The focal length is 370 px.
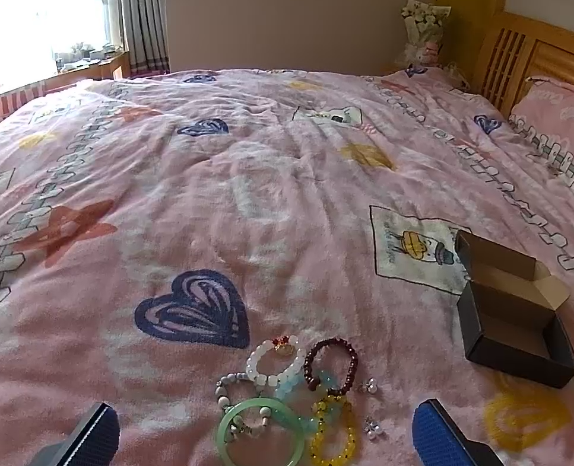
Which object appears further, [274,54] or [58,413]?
[274,54]

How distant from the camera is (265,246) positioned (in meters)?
0.475

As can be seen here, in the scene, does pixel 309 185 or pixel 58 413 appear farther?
pixel 309 185

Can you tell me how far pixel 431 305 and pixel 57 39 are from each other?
2948 mm

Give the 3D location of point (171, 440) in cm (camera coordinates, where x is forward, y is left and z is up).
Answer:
(26.2, 9.9, -17.4)

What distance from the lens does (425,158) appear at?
77.3 cm

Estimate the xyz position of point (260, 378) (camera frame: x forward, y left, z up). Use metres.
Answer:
(0.315, 0.023, -0.133)

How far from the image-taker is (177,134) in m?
0.798

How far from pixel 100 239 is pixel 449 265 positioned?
1.616ft

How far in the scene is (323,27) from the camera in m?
1.766

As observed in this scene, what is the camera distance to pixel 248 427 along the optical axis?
0.279 meters

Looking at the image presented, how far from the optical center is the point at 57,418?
0.256 m

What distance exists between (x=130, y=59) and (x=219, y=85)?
4.809 ft

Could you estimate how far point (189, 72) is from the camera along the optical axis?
133.0 centimetres

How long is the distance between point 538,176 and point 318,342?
0.851 metres

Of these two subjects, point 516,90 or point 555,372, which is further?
point 516,90

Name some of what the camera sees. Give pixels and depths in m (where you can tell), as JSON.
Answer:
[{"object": "open black box", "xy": [513, 310], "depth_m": 0.404}, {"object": "green bangle", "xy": [262, 439]}, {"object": "white bead bracelet", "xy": [275, 360]}, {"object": "dark red bead bracelet", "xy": [329, 366]}, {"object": "yellow bead bracelet", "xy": [333, 437]}]

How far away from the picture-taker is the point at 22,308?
35.0 cm
